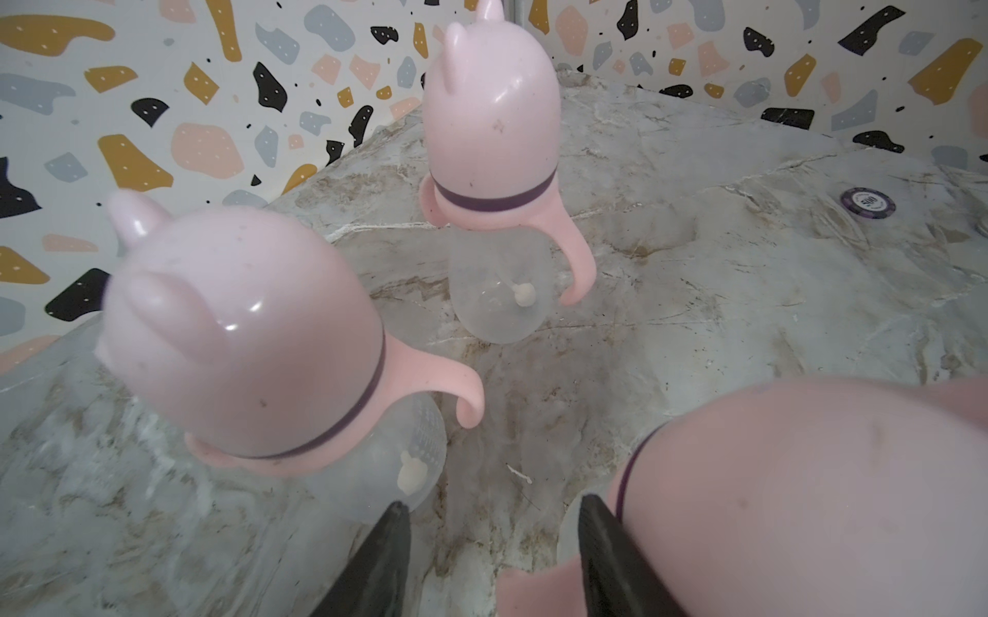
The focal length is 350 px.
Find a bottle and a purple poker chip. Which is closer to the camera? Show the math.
Bottle: pixel (489, 189), depth ≈ 15.0 cm
Purple poker chip: pixel (866, 202), depth ≈ 33.5 cm
Comparison: 15.0 < 33.5
Answer: bottle
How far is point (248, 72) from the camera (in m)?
0.357
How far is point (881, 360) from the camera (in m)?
0.248
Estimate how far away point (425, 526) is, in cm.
21.2
